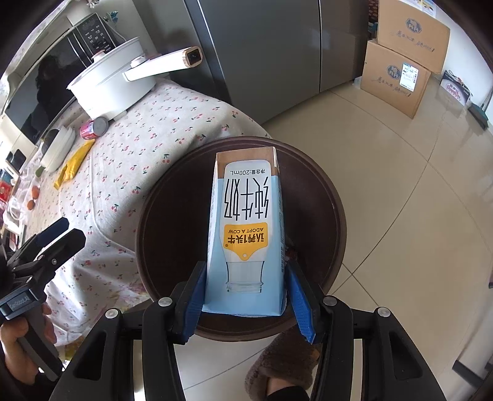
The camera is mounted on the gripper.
Q1. If the white electric pot @ (107, 98) slid sideways at a constant speed, which way, left or right, would get it out of the photo sooner?
A1. left

Q2. Which image half, left or right, should the arm drop a lid in so it is on the other side from the part of the white electric pot @ (107, 98)?
A2. right

